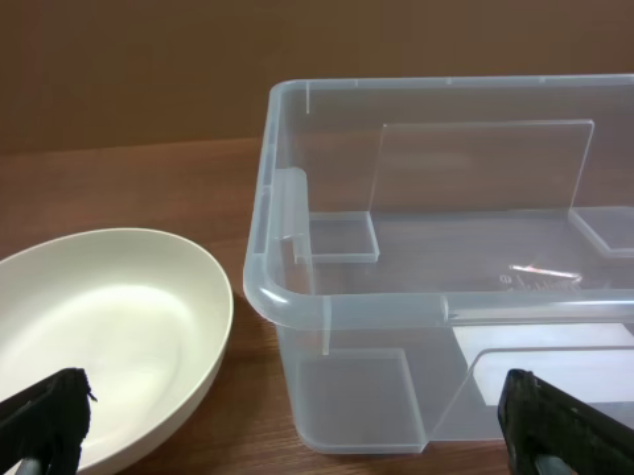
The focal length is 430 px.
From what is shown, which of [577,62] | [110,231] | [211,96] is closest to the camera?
[110,231]

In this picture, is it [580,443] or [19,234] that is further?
[19,234]

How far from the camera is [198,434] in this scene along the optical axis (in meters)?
0.25

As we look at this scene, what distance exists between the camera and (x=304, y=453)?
246 mm

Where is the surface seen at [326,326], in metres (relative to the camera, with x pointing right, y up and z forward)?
(0.003, -0.032, 0.155)

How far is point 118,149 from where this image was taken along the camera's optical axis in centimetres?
57.1

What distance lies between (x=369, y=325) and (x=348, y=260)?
0.23 m

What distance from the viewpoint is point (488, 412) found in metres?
0.23

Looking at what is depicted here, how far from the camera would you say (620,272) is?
0.37 meters

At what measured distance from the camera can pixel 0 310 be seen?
29.4 cm

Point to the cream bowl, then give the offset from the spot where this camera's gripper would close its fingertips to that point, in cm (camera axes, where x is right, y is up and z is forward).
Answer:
(58,337), offset (-18.4, -3.9, 20.8)

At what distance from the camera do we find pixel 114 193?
1.575ft

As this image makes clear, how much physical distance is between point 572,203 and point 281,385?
345 mm

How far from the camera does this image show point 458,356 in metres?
0.18

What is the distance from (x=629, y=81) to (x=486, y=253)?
184 mm

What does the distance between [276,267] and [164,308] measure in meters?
0.18

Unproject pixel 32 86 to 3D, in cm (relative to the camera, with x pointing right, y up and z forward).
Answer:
(-35.5, 18.9, 51.4)

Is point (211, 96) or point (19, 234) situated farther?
point (211, 96)
